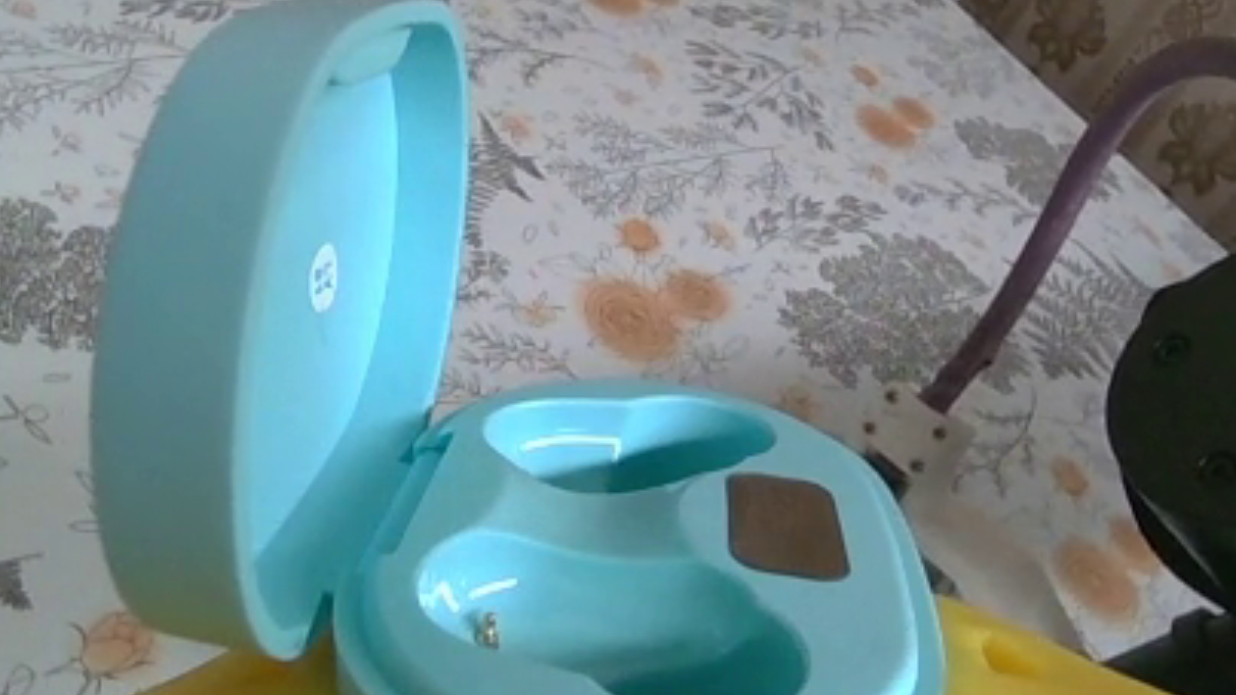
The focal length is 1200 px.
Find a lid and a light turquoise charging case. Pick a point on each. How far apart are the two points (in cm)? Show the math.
Lid: at (304, 133), depth ≈ 6.2 cm
Light turquoise charging case: at (631, 607), depth ≈ 8.0 cm
Offset in the image plane ≈ 3.5 cm
Depth offset = 8.0 - 6.2 = 1.8 cm
Distance = √(offset in the image plane² + depth offset²) = √(3.5² + 1.8²) = 3.9 cm
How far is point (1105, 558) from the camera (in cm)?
50.2
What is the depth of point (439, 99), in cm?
10.2
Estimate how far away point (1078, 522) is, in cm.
51.2
